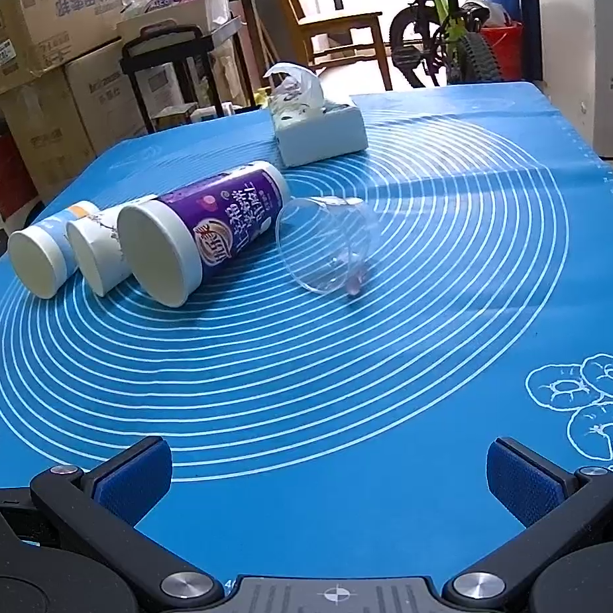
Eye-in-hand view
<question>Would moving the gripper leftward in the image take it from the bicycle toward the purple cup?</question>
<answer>Yes</answer>
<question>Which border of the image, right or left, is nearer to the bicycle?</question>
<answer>Right</answer>
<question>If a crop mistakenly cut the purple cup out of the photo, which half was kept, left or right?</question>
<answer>Right</answer>
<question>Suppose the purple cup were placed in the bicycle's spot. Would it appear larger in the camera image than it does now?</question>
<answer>No</answer>
